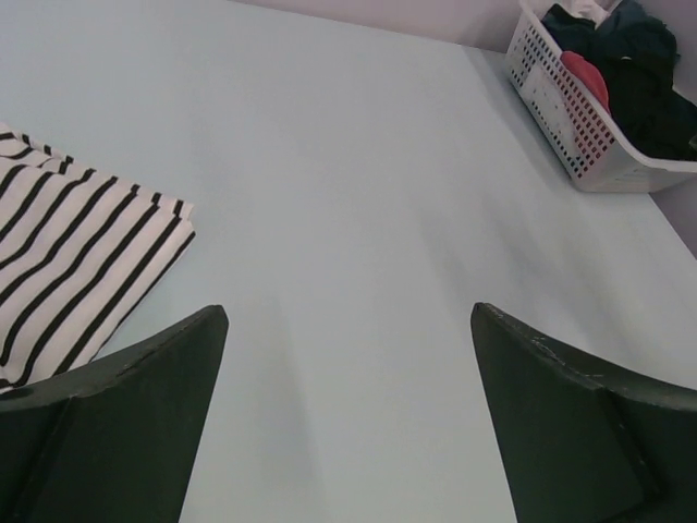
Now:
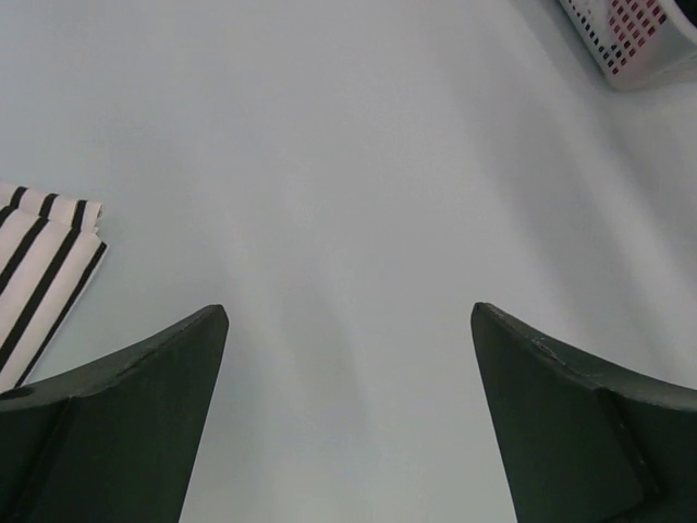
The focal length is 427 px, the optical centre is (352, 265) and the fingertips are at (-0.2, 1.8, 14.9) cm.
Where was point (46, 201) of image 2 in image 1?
[154, 196]
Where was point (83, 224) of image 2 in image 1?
[179, 217]
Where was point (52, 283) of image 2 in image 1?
[153, 258]
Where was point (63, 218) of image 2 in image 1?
[169, 208]
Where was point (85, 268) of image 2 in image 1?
[179, 248]
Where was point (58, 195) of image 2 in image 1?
[162, 194]
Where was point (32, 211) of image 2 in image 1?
[146, 200]
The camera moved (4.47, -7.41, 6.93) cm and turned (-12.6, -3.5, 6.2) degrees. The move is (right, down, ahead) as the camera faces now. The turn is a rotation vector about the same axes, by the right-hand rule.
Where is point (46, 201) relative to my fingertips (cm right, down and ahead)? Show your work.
Same point in image 1: (154, 196)
Lens distortion: small
Corrected for the turn = (154, 196) rotated by (12.6, 3.5, -6.2) degrees = (163, 120)
Shift in x = 163 - 46 = 117 px
Pixels from centre = 163 - 352 = -189 px
Depth = (focal length * move right - pixels from centre * move ahead) / shift = (427 * 4.47 - (-189) * 6.93) / 117 = (1908.69 - (-1309.77)) / 117 = 3218.46 / 117 = 27.5 cm
Right of the camera ≈ -20.0 cm
Down from the camera ≈ -4.2 cm
Offset = (right, down, depth) - fingertips = (-20.0, -4.2, 27.5) - (-0.2, 1.8, 14.9) = (-19.8, -6.0, 12.6) cm
Is that point where the fingertips would close? no
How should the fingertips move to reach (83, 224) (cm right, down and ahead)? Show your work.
Same point in image 1: (179, 217)
Lens distortion: small
Corrected for the turn = (179, 217) rotated by (12.6, 3.5, -6.2) degrees = (192, 139)
Shift in x = 192 - 83 = 109 px
Pixels from centre = 192 - 352 = -160 px
Depth = (focal length * move right - pixels from centre * move ahead) / shift = (427 * 4.47 - (-160) * 6.93) / 109 = (1908.69 - (-1108.8)) / 109 = 3017.49 / 109 = 27.7 cm
Right of the camera ≈ -17.7 cm
Down from the camera ≈ -2.6 cm
Offset = (right, down, depth) - fingertips = (-17.7, -2.6, 27.7) - (-0.2, 1.8, 14.9) = (-17.5, -4.4, 12.8) cm
Is that point where the fingertips would close? no
